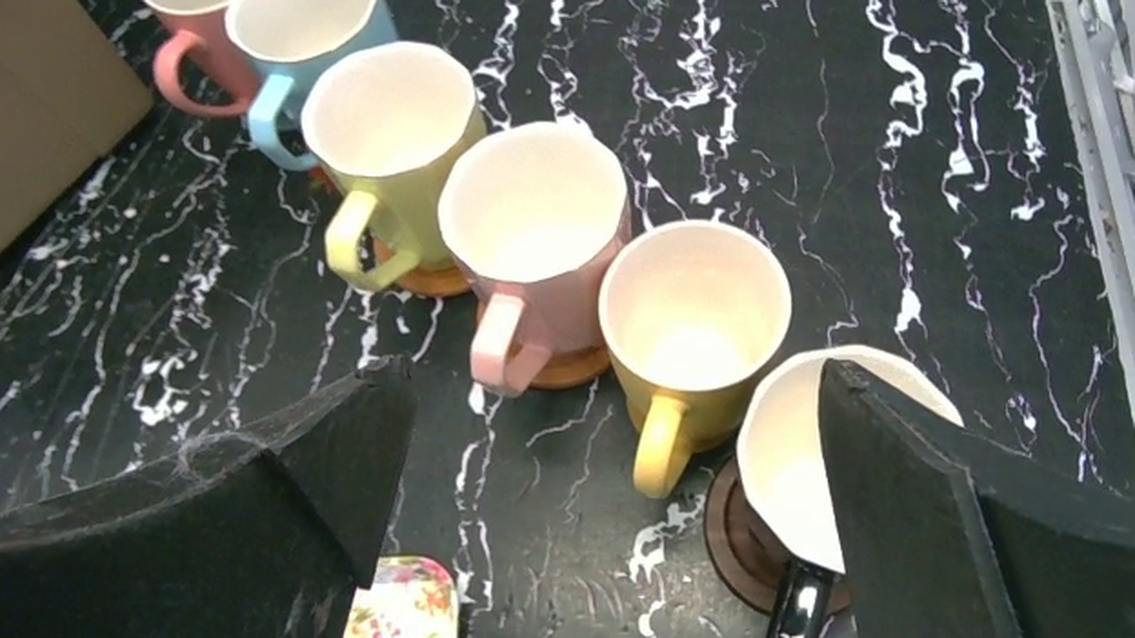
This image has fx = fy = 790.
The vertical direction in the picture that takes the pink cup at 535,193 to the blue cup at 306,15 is up.
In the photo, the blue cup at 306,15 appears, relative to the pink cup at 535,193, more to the left.
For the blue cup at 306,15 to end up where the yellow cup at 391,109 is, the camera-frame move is 58 mm right, 59 mm down and 32 mm back.
